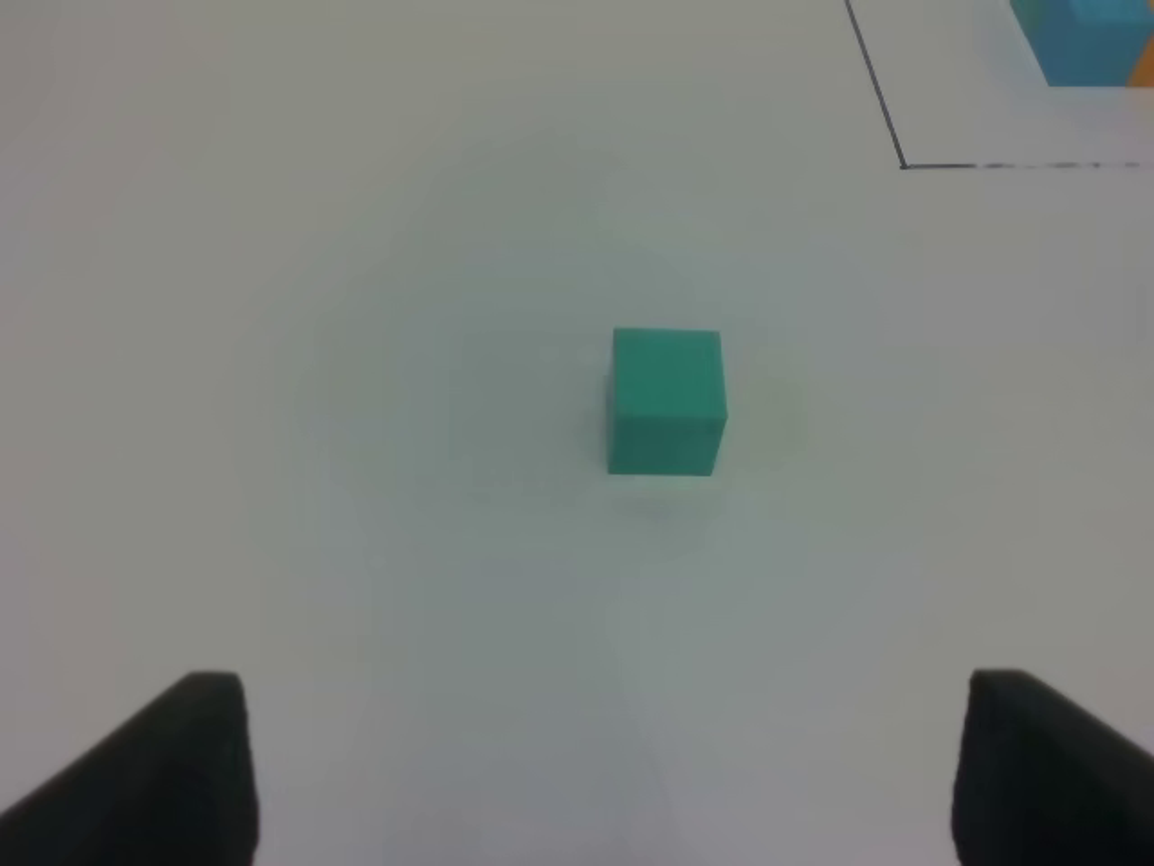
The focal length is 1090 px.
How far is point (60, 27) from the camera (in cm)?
55.3
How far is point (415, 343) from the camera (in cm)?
44.0
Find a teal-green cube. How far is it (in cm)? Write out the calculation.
Pixel: (668, 397)
Opposite edges: (667, 473), (670, 330)
Apparent span = sqrt((670 - 667)^2 + (473 - 330)^2) = 143 px
Actual span ≈ 5.2 cm
Distance = focal length * actual span / apparent span = 1090 * 5.2 / 143 = 39.6 cm
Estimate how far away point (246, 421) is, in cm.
41.6
